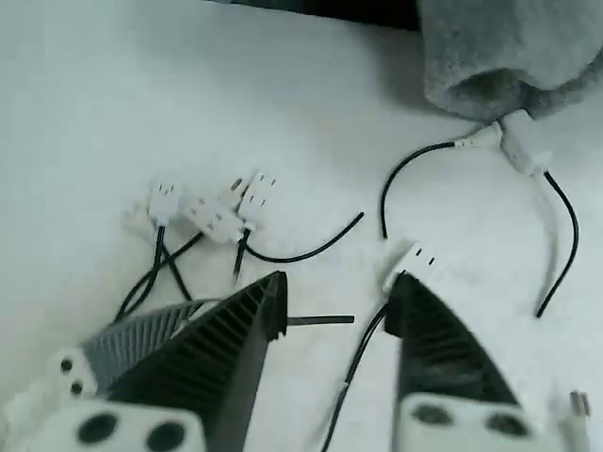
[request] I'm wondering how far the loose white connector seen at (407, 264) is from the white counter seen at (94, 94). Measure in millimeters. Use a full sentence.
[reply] The vector from the white counter seen at (94, 94) to the loose white connector seen at (407, 264) has a length of 417 mm.
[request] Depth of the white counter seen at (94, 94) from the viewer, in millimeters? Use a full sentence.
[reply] In this image, the depth of the white counter seen at (94, 94) is roughly 517 mm.
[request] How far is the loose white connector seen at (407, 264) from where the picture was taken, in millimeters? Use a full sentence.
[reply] The picture puts the loose white connector seen at (407, 264) at a depth of 355 mm.
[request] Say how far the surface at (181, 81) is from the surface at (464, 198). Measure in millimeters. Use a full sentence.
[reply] The real-world distance between the surface at (181, 81) and the surface at (464, 198) is approximately 341 mm.
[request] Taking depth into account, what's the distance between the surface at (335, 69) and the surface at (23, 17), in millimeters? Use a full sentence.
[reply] The straight-line distance between the surface at (335, 69) and the surface at (23, 17) is 474 mm.
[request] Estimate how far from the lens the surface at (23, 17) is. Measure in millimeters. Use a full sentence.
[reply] The camera is separated from the surface at (23, 17) by 608 mm.
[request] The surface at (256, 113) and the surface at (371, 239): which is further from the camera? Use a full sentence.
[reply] Of the surface at (256, 113) and the surface at (371, 239), the camera is farther from the surface at (256, 113).
